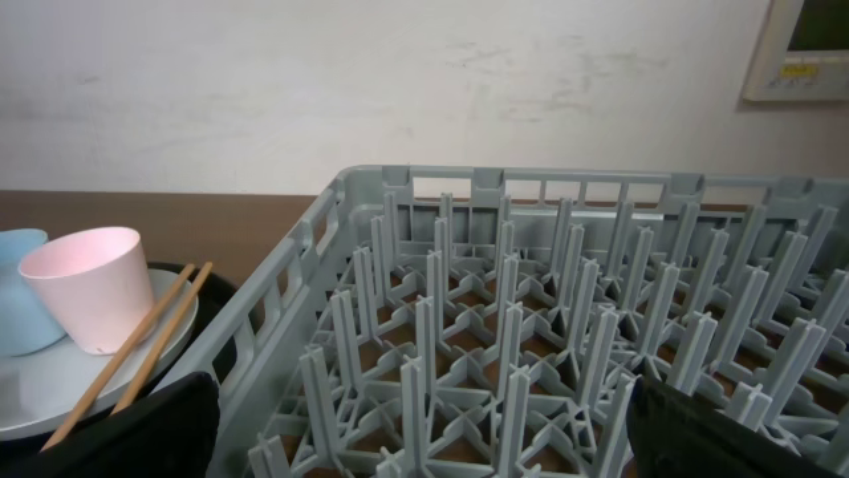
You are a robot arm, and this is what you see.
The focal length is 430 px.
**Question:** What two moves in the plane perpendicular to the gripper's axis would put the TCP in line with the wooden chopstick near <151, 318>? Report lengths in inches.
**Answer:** It's 8.6 inches left and 5.1 inches down in the gripper's frame.

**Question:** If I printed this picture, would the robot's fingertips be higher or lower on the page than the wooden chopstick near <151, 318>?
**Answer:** The robot's fingertips are lower in the picture.

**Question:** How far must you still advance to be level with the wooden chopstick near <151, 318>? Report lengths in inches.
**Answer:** Roughly 8.4 inches.

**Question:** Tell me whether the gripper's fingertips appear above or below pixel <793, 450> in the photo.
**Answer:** The gripper's fingertips appear above pixel <793, 450> in the photo.

